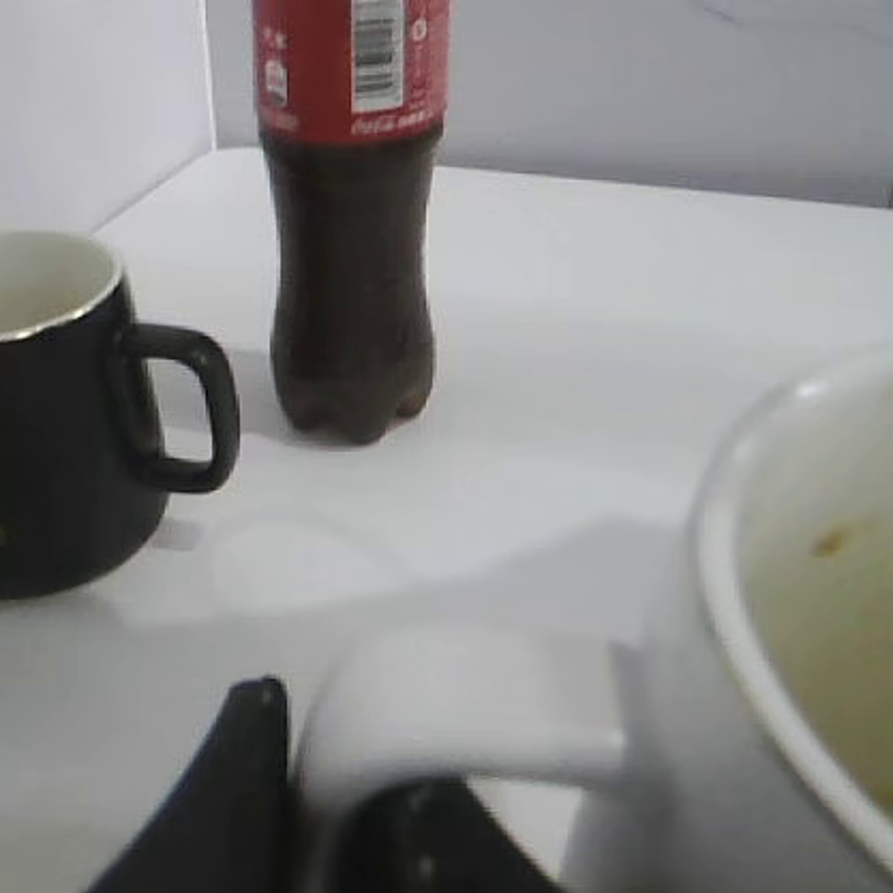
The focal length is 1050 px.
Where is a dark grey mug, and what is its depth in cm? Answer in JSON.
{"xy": [5, 410], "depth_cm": 29.2}
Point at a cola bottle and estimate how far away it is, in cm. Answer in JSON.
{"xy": [347, 215], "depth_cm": 34.4}
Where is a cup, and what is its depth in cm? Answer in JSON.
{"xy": [851, 709], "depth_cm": 13.1}
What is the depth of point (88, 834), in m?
0.256
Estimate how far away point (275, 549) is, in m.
0.343
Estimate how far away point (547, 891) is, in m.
0.077
